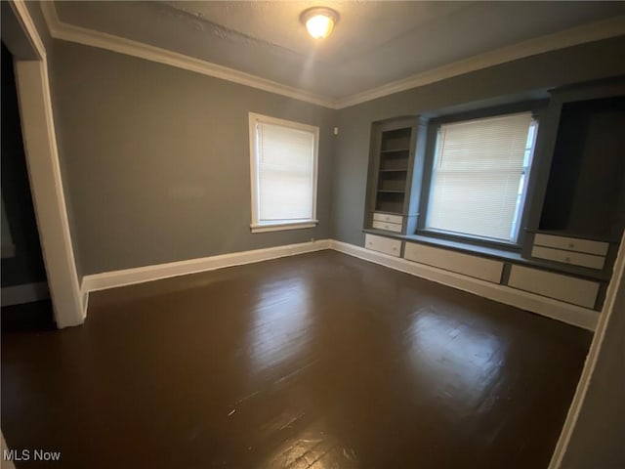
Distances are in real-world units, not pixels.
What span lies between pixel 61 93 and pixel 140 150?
752 millimetres

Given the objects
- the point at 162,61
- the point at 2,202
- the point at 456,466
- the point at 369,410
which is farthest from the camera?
the point at 162,61

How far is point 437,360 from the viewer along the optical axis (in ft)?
6.31

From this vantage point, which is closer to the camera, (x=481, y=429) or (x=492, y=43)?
(x=481, y=429)

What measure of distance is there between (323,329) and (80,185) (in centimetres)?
283

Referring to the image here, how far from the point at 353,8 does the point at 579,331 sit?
135 inches

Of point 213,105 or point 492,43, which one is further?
point 213,105

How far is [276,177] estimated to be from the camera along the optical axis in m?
4.06

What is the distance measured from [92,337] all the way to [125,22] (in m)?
2.72

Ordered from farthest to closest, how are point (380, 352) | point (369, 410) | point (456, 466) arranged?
point (380, 352) > point (369, 410) > point (456, 466)

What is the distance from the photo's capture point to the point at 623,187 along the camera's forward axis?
2.36m

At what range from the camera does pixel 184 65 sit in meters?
3.03

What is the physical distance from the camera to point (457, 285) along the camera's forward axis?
3.30m

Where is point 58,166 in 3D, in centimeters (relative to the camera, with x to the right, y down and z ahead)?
(-187, -50, 193)

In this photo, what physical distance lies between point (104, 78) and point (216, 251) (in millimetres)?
2204

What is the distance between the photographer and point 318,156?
14.8ft

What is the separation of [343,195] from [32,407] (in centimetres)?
421

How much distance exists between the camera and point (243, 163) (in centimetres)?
367

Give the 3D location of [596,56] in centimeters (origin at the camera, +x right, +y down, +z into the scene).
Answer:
(241, -152, 224)

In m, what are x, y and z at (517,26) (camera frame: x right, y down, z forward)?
(1.76, -1.79, 2.27)

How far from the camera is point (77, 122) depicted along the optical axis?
259 cm

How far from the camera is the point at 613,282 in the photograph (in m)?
0.53

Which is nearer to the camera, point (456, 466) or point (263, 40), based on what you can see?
point (456, 466)
